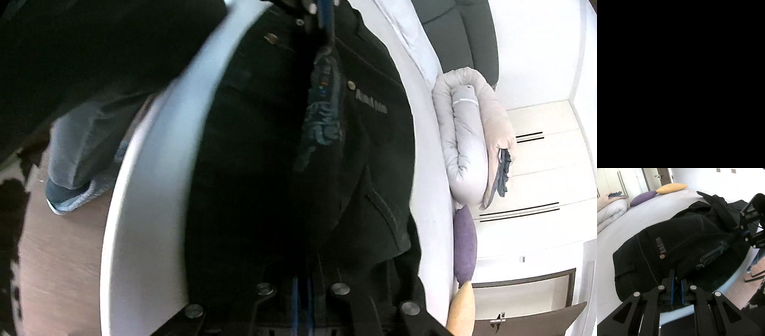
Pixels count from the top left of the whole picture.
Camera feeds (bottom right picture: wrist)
<question>Give me the depth of pixel (650, 315). Give it in millimeters. Tell me briefly.</question>
<answer>In camera coordinates, pixel (650, 315) has a depth of 42 mm.</answer>
<question>Work out which of pixel (701, 292) and the purple pillow at (643, 198) is closer to the camera. Use a full sentence.</question>
<answer>Out of pixel (701, 292) and the purple pillow at (643, 198), closest to the camera is pixel (701, 292).</answer>
<question>For this image, is the camera closer to pixel (704, 295) or not, when compared with the yellow pillow at (671, 188)? Reply YES or NO.</question>
<answer>YES</answer>
<question>Which is nearer to us in this shot, pixel (664, 237) or pixel (662, 298)? Tell me briefly.</question>
<answer>Depth-wise, of pixel (664, 237) and pixel (662, 298), the nearer is pixel (662, 298).</answer>
<question>depth of pixel (658, 293)
Give it in millimeters. Tell me briefly.</question>
<answer>Pixel (658, 293) has a depth from the camera of 70 mm.</answer>
<question>Could you estimate how far pixel (670, 190) is from the camera? Give it in millimeters. Tell me briefly.</question>
<answer>The depth at pixel (670, 190) is 855 mm.</answer>
